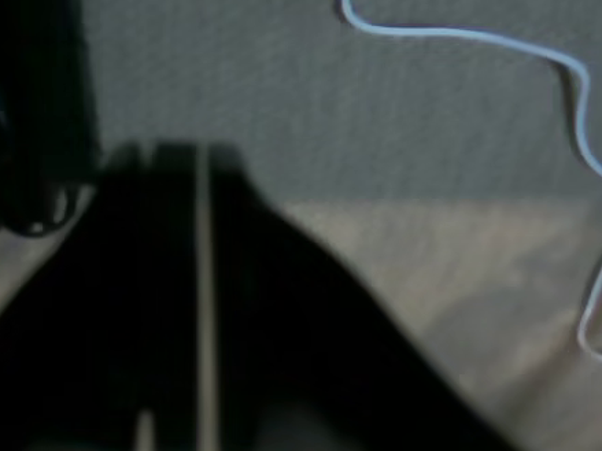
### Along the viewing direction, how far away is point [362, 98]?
Around 13.7 inches

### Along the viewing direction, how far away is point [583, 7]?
Around 13.4 inches

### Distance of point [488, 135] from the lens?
Around 14.6 inches

